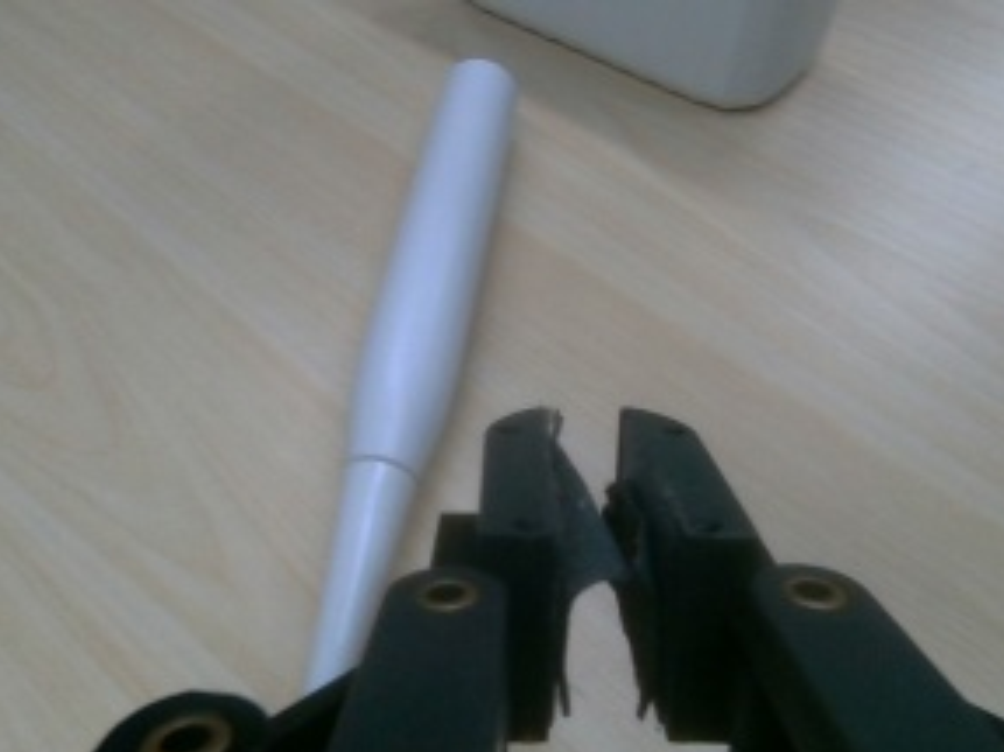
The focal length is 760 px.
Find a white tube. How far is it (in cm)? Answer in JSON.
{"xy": [428, 288], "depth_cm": 18.8}
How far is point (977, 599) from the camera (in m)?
0.17
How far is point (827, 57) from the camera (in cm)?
29.2
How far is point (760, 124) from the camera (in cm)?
26.7
